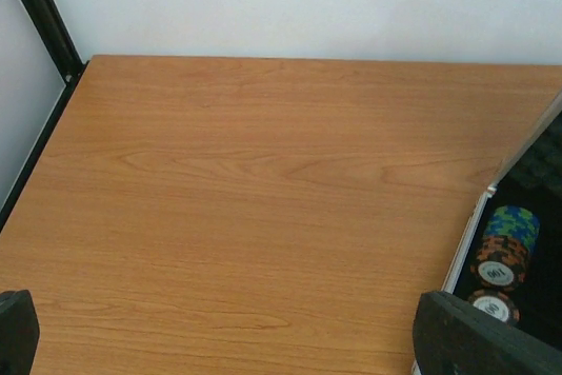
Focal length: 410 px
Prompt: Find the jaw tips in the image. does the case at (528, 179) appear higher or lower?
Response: Higher

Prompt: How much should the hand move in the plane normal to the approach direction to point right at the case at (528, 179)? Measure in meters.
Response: Right 0.282 m, then down 0.097 m

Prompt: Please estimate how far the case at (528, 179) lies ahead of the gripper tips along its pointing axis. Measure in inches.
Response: About 10.6 in

